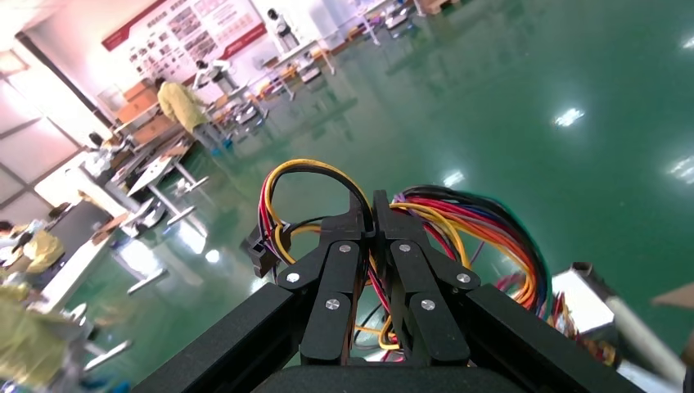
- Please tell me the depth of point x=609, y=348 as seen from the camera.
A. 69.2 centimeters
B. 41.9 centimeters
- B
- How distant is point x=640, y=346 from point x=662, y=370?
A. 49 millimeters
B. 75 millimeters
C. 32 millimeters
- C
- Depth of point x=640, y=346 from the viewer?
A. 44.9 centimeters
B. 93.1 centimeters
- A
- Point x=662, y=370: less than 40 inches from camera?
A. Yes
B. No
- A
